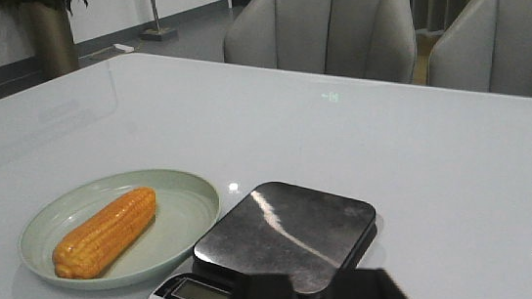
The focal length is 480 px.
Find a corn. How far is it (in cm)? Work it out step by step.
Position in the image: (99, 240)
Opposite edges: (59, 276), (152, 190)
Apparent span = sqrt((152 - 59)^2 + (276 - 190)^2) = 127 px
True span ≈ 13.0 cm
Distance = focal length * true span / apparent span = 480 * 13.0 / 127 = 49.1 cm
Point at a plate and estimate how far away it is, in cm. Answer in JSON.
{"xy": [188, 200], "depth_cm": 56.1}
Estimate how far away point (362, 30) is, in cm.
117.9
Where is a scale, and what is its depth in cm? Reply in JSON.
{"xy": [300, 233], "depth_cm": 44.8}
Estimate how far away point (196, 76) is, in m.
0.992
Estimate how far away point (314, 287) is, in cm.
38.6
